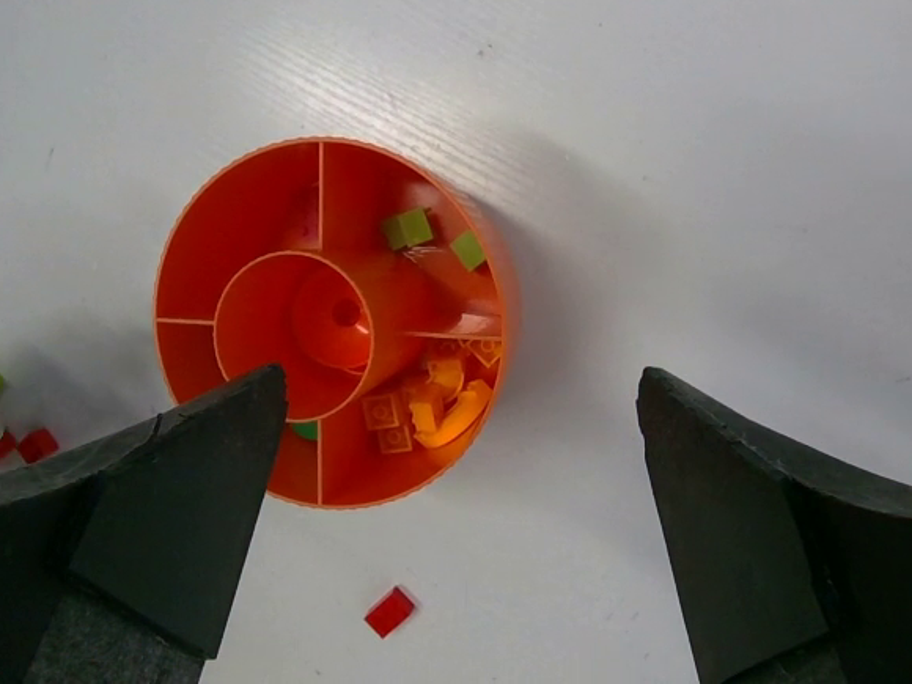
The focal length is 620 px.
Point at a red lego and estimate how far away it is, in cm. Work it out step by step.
Location: (390, 612)
Edge pixels: (373, 629), (409, 593)
Size in the image = √((409 - 373)² + (629 - 593)²) = 51 px
Actual size ≈ 2.8 cm
Depth = focal length × actual size / size in the image = 620 × 2.8 / 51 = 34.0 cm
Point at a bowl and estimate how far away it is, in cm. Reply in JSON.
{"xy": [219, 216], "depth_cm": 26.4}
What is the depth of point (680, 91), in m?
0.302
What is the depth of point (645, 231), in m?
0.311
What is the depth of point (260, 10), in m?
0.333
